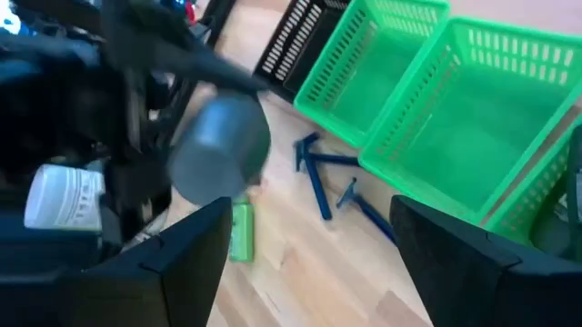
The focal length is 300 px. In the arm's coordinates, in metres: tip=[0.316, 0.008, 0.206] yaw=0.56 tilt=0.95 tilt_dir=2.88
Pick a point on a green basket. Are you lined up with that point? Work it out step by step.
Green basket: at (489, 87)
Going straight down, the gripper lands at: (472, 232)
Offset right in the image ≈ 0.034 m
Offset up in the image ≈ 0.129 m
Image right, in the arm's axes = (cos(yaw), sin(yaw)) = (cos(0.56), sin(0.56)) = (0.847, 0.531)
Image up, in the arm's axes = (-sin(yaw), cos(yaw)) = (-0.531, 0.847)
Move = offset right * image right + offset up * image up = 0.034 * (0.847, 0.531) + 0.129 * (-0.531, 0.847) = (-0.040, 0.127) m
Target = tip + move = (0.316, 0.008) + (-0.040, 0.127) = (0.276, 0.135) m
Distance to move = sqrt((-0.040)^2 + 0.127^2) = 0.133 m
Lined up (within 0.02 m)? 0.133 >= 0.02, so no
